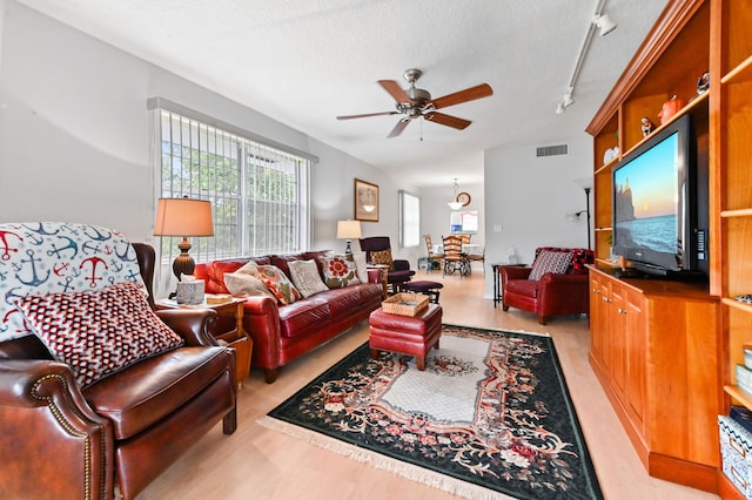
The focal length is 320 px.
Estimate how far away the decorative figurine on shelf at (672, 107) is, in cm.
173.5
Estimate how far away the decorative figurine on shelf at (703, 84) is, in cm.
147.9
